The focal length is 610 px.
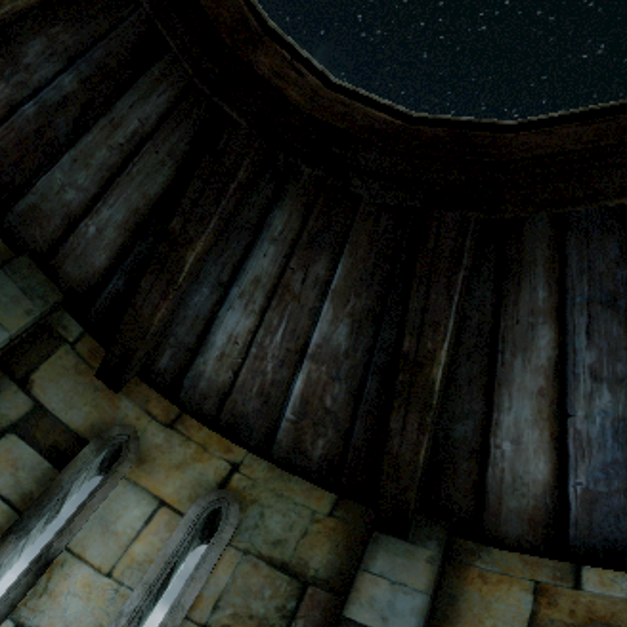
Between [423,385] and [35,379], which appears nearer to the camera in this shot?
[423,385]

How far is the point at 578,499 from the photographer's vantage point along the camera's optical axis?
4.07 m

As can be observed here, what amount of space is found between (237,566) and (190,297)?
75.9 inches

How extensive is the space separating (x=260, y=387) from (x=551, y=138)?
2.47m

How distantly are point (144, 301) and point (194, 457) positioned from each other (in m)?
1.39

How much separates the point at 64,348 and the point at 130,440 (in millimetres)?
944

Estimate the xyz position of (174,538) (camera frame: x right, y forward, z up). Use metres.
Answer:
(-0.99, 4.11, -1.59)

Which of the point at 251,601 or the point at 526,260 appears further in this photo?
the point at 251,601

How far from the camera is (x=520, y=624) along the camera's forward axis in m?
4.01

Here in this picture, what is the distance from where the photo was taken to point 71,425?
4363 mm

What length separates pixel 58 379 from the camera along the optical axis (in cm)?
452

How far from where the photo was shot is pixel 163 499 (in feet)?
14.2

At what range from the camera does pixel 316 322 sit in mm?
4064

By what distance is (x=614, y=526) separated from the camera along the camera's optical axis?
408 cm

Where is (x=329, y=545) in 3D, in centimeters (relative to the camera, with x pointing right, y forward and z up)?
(9, 444, -170)

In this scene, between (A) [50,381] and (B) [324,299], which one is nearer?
(B) [324,299]

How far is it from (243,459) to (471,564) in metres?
1.80

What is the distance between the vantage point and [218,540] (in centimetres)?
421

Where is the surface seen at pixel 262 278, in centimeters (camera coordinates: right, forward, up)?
(-36, 403, 22)

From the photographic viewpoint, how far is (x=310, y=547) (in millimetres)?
4402

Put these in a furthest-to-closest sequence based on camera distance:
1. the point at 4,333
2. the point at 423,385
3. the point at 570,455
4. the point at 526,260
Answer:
the point at 4,333 → the point at 570,455 → the point at 423,385 → the point at 526,260

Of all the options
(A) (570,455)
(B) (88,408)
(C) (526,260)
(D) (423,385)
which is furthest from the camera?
(B) (88,408)

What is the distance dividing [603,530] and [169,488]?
9.42ft
